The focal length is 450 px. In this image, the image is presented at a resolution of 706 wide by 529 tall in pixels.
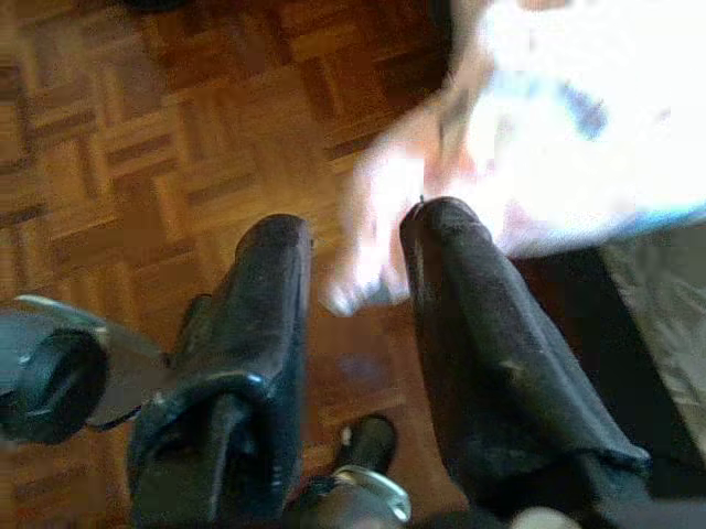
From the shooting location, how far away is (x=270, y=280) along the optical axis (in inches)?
2.64

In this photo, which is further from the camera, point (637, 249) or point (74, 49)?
point (74, 49)

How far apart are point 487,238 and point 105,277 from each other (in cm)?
82.6

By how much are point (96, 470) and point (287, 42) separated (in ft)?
2.713

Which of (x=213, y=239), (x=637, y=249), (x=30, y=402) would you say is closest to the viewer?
(x=30, y=402)

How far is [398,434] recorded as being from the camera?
0.654m

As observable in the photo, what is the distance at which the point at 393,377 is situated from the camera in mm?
672

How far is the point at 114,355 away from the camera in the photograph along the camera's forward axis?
350 mm

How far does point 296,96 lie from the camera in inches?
32.90

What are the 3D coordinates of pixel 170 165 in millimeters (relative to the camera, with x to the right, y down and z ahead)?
(-336, -177, 814)

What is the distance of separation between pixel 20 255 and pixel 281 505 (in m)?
0.942

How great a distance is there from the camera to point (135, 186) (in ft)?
2.660

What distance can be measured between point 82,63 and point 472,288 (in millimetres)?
1090

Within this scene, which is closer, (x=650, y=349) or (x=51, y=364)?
(x=51, y=364)

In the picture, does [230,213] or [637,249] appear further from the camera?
[230,213]

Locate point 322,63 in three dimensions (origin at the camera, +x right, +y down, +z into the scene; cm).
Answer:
(-5.7, -38.5, 85.4)

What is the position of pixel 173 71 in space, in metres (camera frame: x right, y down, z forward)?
(-0.355, -0.379, 0.872)

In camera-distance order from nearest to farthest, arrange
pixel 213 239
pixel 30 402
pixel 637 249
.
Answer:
pixel 30 402 → pixel 637 249 → pixel 213 239

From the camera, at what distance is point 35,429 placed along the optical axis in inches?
10.98

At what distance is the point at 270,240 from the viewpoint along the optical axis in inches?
3.13

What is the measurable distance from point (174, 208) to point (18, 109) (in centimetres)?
42.6

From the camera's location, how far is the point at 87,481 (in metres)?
0.683

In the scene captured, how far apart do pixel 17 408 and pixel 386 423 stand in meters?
0.479
